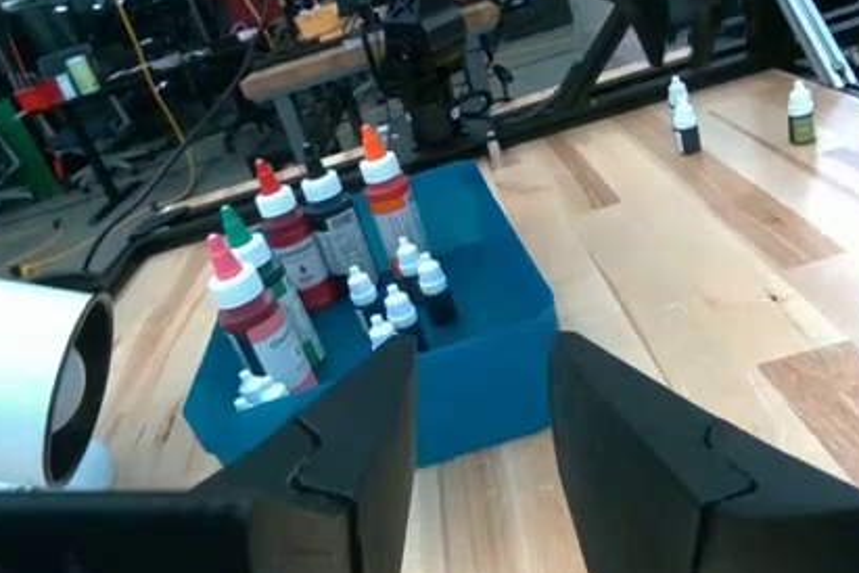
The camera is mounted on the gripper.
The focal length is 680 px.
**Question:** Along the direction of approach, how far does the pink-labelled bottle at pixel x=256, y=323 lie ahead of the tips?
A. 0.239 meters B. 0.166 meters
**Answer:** A

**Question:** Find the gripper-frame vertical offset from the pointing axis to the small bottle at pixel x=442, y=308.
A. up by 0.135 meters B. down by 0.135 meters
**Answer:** B

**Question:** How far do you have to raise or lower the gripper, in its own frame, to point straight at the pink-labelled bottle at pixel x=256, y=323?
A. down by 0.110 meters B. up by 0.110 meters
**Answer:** A

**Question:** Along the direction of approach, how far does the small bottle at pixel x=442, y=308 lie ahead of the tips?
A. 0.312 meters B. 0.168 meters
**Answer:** A

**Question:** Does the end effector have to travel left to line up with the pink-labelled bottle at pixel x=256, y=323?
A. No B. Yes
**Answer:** B

